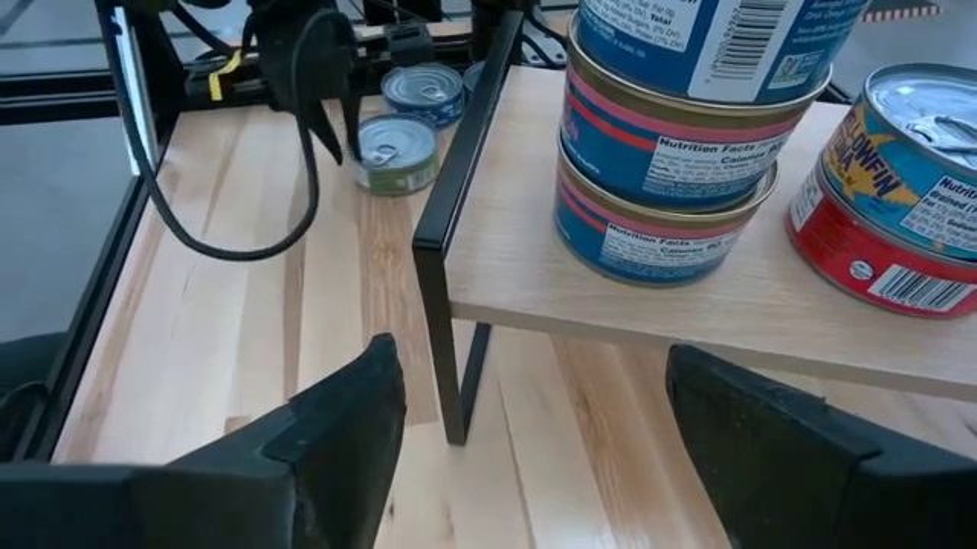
Distance between end-effector fingertips and the red-labelled tin at x=873, y=266? -> 15.5 cm.
